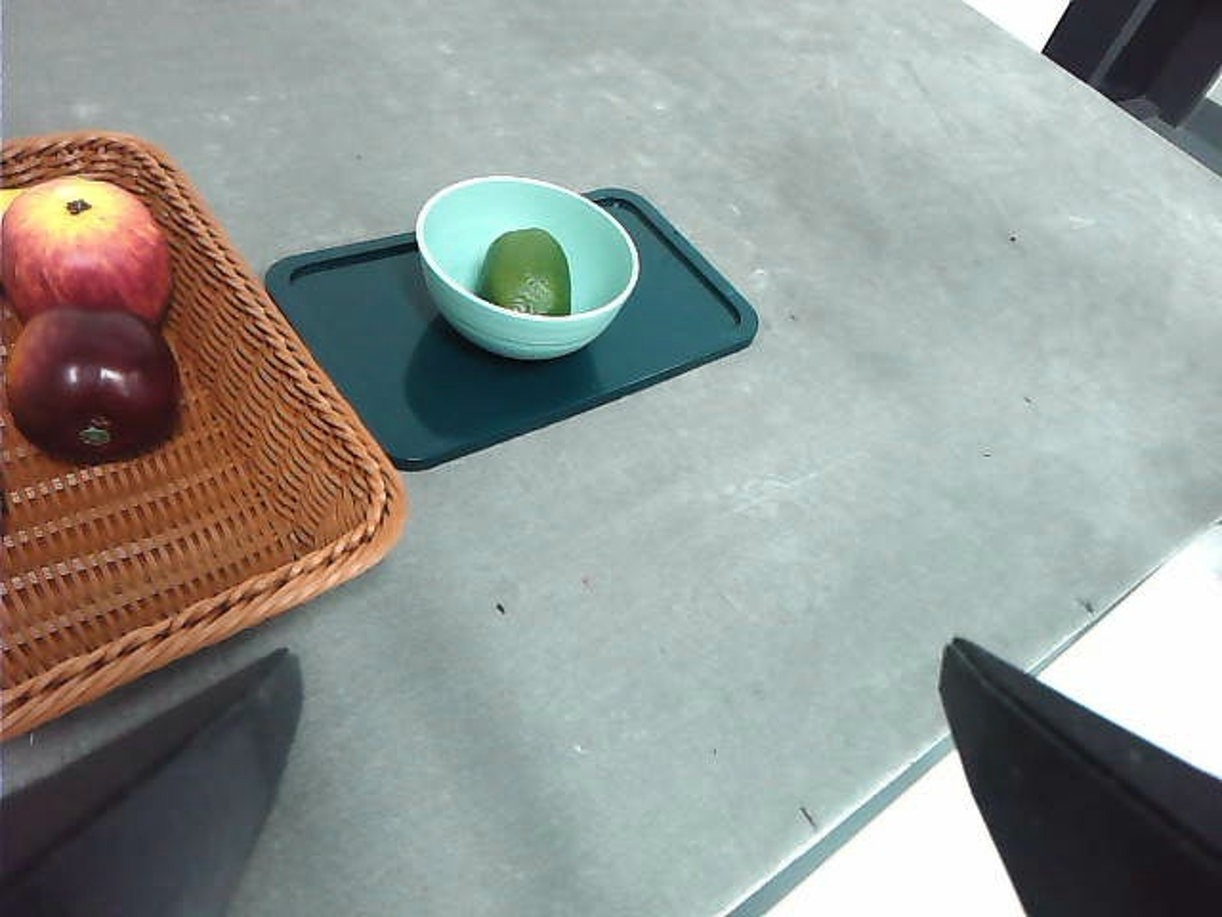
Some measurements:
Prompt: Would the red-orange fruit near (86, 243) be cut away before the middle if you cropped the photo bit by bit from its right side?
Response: no

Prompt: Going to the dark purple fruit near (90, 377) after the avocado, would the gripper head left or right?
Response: left

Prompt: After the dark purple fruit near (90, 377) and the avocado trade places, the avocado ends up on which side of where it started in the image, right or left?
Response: left

